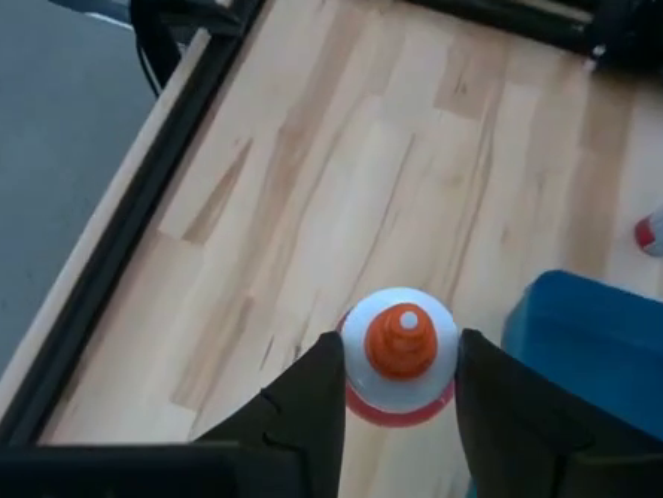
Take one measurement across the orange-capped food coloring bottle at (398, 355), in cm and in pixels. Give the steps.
True size ≈ 3.1 cm
Edge pixels: (398, 288), (398, 425)
Size in pixels = 425 − 288 = 137 px
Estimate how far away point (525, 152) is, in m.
0.43
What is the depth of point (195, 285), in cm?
37.3
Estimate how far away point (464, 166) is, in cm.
41.8
